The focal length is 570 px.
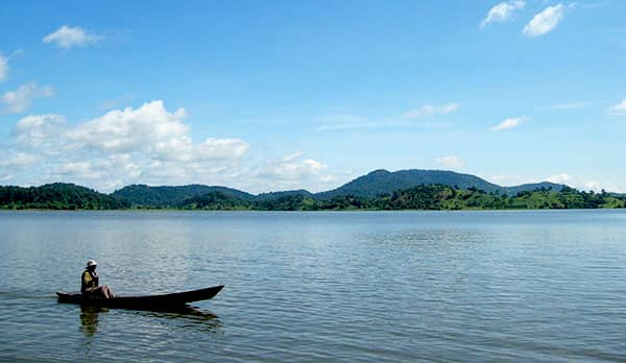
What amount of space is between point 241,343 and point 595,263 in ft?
140

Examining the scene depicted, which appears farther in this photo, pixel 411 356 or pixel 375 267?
pixel 375 267

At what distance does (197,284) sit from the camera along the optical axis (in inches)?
1698

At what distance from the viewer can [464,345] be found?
23641mm

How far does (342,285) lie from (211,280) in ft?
36.4

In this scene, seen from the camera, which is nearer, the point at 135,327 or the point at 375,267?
the point at 135,327

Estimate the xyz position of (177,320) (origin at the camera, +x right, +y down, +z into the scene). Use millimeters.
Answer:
(-6890, 7103, 29094)

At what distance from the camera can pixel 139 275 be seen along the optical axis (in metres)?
47.5

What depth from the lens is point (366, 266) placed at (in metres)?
53.3

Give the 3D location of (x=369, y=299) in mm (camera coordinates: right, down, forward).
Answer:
(3457, 7200, 34688)

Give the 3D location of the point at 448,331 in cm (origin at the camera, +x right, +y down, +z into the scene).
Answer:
(620, 687, 2617)

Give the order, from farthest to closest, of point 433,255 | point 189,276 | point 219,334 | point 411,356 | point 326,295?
point 433,255, point 189,276, point 326,295, point 219,334, point 411,356

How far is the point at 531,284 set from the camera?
4084cm

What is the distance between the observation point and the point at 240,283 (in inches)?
1666

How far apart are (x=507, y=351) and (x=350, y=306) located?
36.8 ft

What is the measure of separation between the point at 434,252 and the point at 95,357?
50.9 metres

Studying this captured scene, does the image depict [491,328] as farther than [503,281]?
No

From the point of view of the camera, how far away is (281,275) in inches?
1815

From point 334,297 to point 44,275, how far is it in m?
26.4

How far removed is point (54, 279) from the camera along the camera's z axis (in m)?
45.7

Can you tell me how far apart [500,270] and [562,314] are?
768 inches

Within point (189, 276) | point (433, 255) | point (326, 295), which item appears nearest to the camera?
point (326, 295)

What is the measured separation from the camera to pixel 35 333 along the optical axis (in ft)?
87.8
